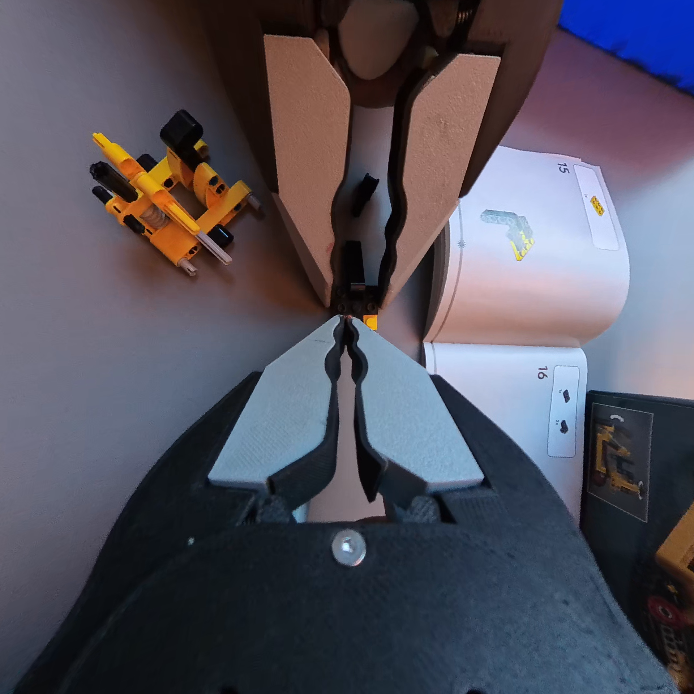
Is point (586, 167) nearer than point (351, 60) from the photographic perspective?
No

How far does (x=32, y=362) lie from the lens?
0.142 meters

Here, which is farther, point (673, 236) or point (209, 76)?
point (673, 236)

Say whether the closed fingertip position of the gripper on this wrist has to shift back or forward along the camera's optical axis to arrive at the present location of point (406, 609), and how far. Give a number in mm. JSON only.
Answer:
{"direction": "back", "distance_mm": 110}

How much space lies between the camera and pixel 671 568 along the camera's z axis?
12.8cm

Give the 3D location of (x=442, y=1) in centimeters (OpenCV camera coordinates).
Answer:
(2.5, -9.0, 7.6)

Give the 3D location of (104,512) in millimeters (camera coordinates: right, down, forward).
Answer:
(-121, 82, 145)

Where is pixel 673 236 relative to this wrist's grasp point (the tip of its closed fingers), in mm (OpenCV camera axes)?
(213, -58, 37)

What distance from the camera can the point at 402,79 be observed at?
113 millimetres

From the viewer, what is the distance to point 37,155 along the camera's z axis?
144 mm

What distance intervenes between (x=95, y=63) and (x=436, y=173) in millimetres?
185

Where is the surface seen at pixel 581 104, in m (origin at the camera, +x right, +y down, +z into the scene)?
(0.147, -0.152, 0.182)

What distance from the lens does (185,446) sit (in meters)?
0.071

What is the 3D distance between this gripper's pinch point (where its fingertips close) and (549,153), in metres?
0.162

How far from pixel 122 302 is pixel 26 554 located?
129 mm

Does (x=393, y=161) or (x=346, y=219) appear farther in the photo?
(x=346, y=219)

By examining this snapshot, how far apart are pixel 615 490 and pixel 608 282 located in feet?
0.364

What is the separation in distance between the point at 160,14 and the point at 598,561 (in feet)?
1.231

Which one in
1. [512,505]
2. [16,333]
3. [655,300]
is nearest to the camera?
[512,505]

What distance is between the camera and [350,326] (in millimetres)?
124

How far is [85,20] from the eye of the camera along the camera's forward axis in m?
0.147

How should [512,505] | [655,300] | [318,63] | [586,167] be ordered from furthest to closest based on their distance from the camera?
1. [655,300]
2. [586,167]
3. [318,63]
4. [512,505]

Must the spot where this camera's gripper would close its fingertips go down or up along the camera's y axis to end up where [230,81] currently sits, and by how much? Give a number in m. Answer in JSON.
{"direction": "up", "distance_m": 0.063}

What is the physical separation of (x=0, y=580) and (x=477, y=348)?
0.267 metres

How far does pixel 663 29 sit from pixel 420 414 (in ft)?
0.867

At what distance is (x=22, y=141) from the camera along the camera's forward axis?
143 millimetres

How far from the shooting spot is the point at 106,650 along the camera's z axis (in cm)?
3.9
